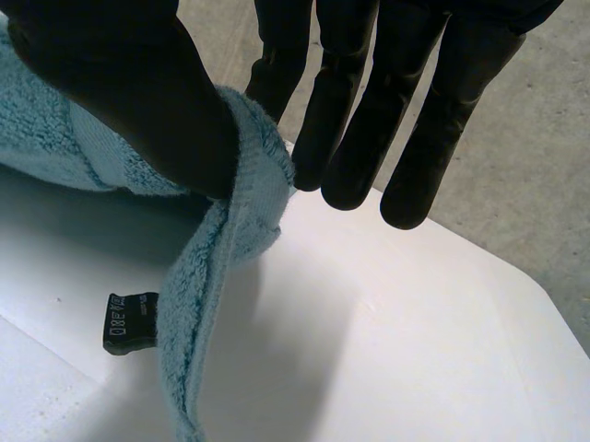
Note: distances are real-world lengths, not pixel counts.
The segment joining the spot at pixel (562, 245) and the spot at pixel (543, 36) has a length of 32.2 centimetres.
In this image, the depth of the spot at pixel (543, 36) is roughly 50.5 centimetres.
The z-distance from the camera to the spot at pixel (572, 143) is 53.6 centimetres.
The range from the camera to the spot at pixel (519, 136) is 55.5 centimetres.
